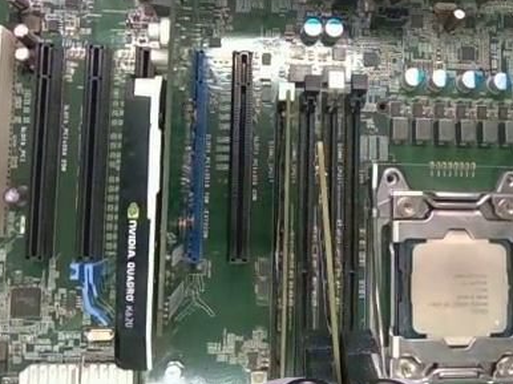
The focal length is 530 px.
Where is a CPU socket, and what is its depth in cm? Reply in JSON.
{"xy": [455, 314], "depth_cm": 22.6}
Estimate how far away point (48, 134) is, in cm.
21.5
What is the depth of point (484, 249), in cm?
22.9
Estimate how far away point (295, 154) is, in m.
0.230
